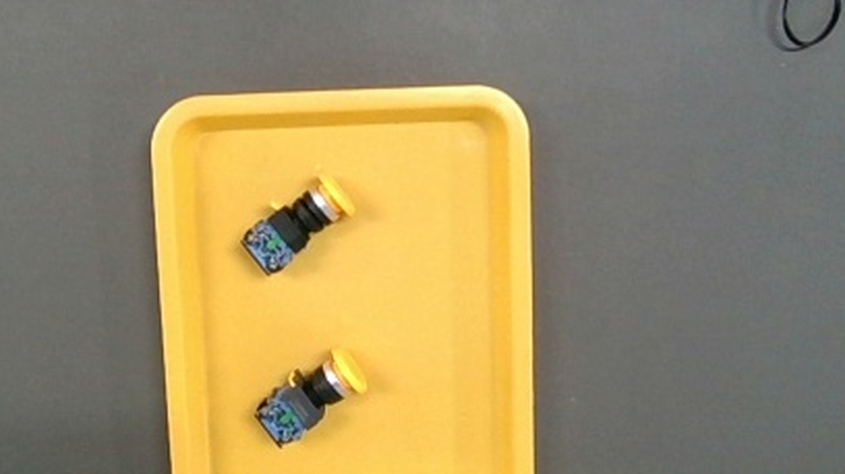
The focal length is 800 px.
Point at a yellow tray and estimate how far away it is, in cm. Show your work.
Pixel: (417, 282)
Edge pixels: (165, 326), (531, 311)
Size in pixels = √((531 − 165)² + (326 − 311)²) = 366 px
Physical size ≈ 26.4 cm
Distance = focal length × physical size / size in pixels = 800 × 26.4 / 366 = 57.7 cm
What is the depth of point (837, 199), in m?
0.59
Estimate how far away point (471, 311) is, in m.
0.60
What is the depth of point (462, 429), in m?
0.61
